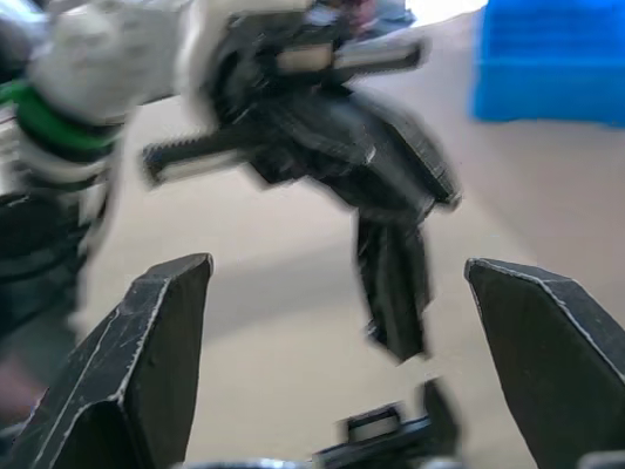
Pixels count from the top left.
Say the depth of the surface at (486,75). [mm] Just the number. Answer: 482
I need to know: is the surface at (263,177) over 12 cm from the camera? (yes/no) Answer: yes
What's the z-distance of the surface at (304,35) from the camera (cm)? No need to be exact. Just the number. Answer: 17
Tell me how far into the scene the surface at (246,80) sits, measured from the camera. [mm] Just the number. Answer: 168
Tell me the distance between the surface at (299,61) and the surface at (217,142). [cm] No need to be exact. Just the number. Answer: 4
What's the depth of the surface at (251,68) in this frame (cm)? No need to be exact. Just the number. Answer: 17
